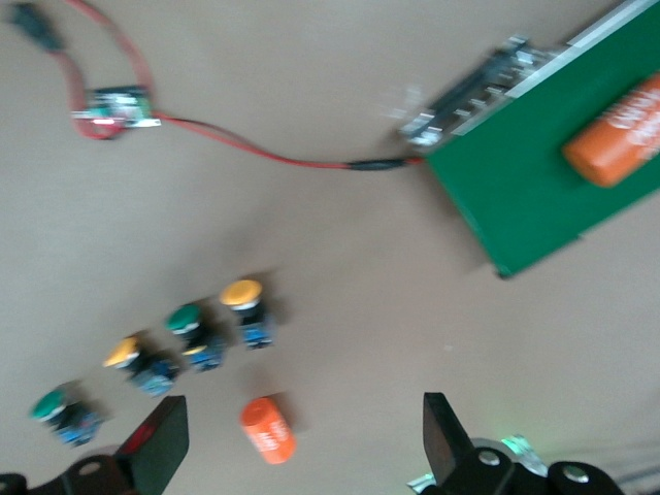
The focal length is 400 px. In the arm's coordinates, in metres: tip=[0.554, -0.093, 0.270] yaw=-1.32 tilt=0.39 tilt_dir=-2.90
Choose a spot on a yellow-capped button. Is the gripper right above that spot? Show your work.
Yellow-capped button: pixel (248, 312)
Spot straight below the gripper: (321, 189)
Offset right in the picture ~ -0.084 m
Offset up in the picture ~ -0.128 m
Picture right, in the arm's axes = (cos(yaw), sin(yaw)) = (cos(-1.32), sin(-1.32)) = (0.248, -0.969)
Picture up, in the arm's axes = (-sin(yaw), cos(yaw)) = (0.969, 0.248)
Move = offset right * picture right + offset up * picture up = -0.084 * (0.248, -0.969) + (-0.128) * (0.969, 0.248) = (-0.145, 0.050) m
Target = tip + move = (0.554, -0.093) + (-0.145, 0.050) = (0.409, -0.043) m
Distance to move = sqrt((-0.145)**2 + 0.050**2) = 0.153 m
Lined up (within 0.02 m)? 0.153 >= 0.02, so no
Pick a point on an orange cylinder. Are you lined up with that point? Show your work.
Orange cylinder: pixel (268, 430)
Spot straight below the gripper: (321, 189)
Offset right in the picture ~ -0.078 m
Offset up in the picture ~ -0.306 m
Picture right, in the arm's axes = (cos(yaw), sin(yaw)) = (cos(-1.32), sin(-1.32)) = (0.248, -0.969)
Picture up, in the arm's axes = (-sin(yaw), cos(yaw)) = (0.969, 0.248)
Move = offset right * picture right + offset up * picture up = -0.078 * (0.248, -0.969) + (-0.306) * (0.969, 0.248) = (-0.316, 0.000) m
Target = tip + move = (0.554, -0.093) + (-0.316, 0.000) = (0.238, -0.093) m
Distance to move = sqrt((-0.316)**2 + 0.000**2) = 0.316 m
Lined up (within 0.02 m)? 0.316 >= 0.02, so no
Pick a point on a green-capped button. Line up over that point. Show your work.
Green-capped button: pixel (196, 335)
Spot straight below the gripper: (321, 189)
Offset right in the picture ~ -0.150 m
Offset up in the picture ~ -0.164 m
Picture right, in the arm's axes = (cos(yaw), sin(yaw)) = (cos(-1.32), sin(-1.32)) = (0.248, -0.969)
Picture up, in the arm's axes = (-sin(yaw), cos(yaw)) = (0.969, 0.248)
Move = offset right * picture right + offset up * picture up = -0.150 * (0.248, -0.969) + (-0.164) * (0.969, 0.248) = (-0.196, 0.105) m
Target = tip + move = (0.554, -0.093) + (-0.196, 0.105) = (0.358, 0.012) m
Distance to move = sqrt((-0.196)**2 + 0.105**2) = 0.222 m
Lined up to begin with (within 0.02 m)? 0.222 >= 0.02, so no
